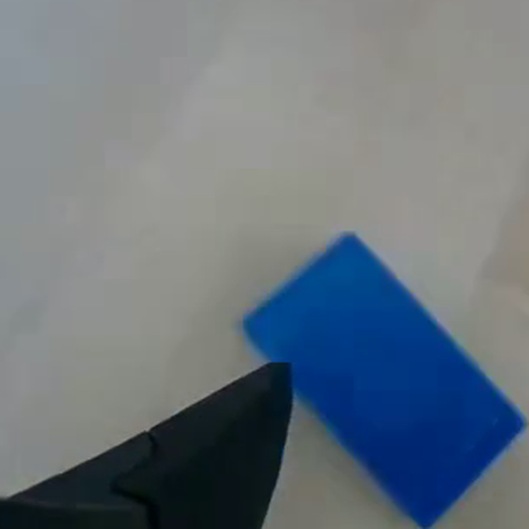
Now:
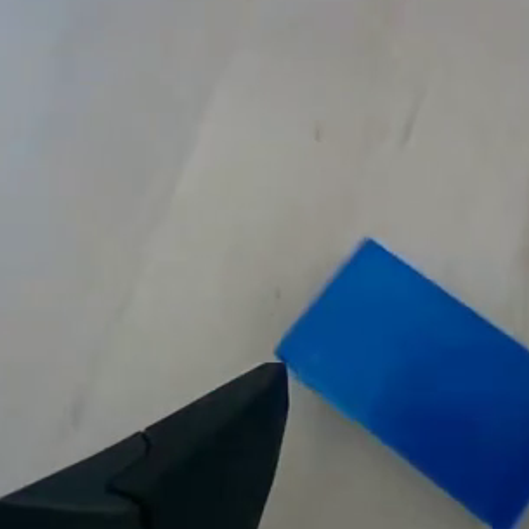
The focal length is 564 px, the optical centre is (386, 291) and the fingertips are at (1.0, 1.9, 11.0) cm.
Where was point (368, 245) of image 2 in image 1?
[349, 240]
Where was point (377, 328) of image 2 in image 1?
[346, 317]
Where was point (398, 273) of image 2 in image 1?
[373, 272]
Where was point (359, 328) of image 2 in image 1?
[329, 315]
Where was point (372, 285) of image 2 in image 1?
[345, 280]
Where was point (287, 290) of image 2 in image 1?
[258, 267]
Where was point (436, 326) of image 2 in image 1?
[397, 330]
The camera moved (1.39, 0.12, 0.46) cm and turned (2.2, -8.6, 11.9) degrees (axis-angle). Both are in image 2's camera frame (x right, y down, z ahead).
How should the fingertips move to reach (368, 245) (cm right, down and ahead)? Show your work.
Same point in image 1: (349, 240)
Lens distortion: small
Without the rotation = (349, 240) rotated by (-2.2, 8.6, -11.9) degrees = (426, 262)
Disparity in x = 426 - 368 = 58 px
Pixels from centre = 426 - 386 = 40 px
Depth = (focal length * move right - pixels from centre * move ahead) / disparity = (564 * 1.39 - 40 * 0.46) / 58 = (783.96 - 18.4) / 58 = 765.56 / 58 = 13.2 cm
Right of the camera = (x - centre x) * depth / focal length = (368 - 386) * 13.2 / 564 = -0.4 cm
Down from the camera = (y - centre y) * depth / focal length = (245 - 291) * 13.2 / 564 = -1.1 cm
From the fingertips = (right, down, depth) - fingertips = (-0.4, -1.1, 13.2) - (1.0, 1.9, 11.0) = (-1.4, -3.0, 2.2) cm
Is that point where the fingertips would close? no
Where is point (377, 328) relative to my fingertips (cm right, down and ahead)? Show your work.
Same point in image 1: (346, 317)
Lens distortion: small
Without the rotation = (346, 317) rotated by (-2.2, 8.6, -11.9) degrees = (439, 338)
Disparity in x = 439 - 377 = 62 px
Pixels from centre = 439 - 386 = 53 px
Depth = (focal length * move right - pixels from centre * move ahead) / disparity = (564 * 1.39 - 53 * 0.46) / 62 = (783.96 - 24.38) / 62 = 759.58 / 62 = 12.3 cm
Right of the camera = (x - centre x) * depth / focal length = (377 - 386) * 12.3 / 564 = -0.2 cm
Down from the camera = (y - centre y) * depth / focal length = (328 - 291) * 12.3 / 564 = 0.8 cm
From the fingertips = (right, down, depth) - fingertips = (-0.2, 0.8, 12.3) - (1.0, 1.9, 11.0) = (-1.2, -1.1, 1.3) cm
Is that point where the fingertips would close? no
